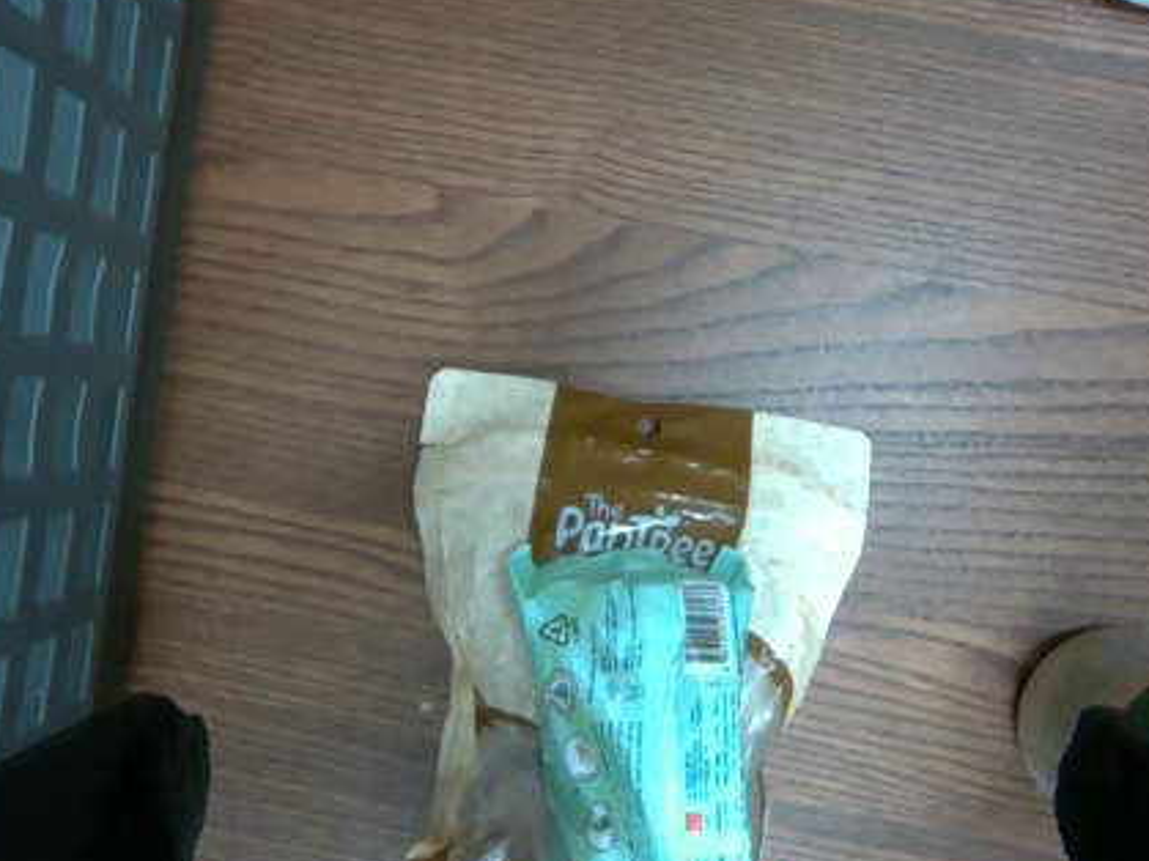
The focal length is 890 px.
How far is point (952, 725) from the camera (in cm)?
31.2
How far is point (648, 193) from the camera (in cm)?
31.6
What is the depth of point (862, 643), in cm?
31.3
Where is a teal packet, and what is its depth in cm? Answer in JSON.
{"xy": [634, 621], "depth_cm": 26.5}
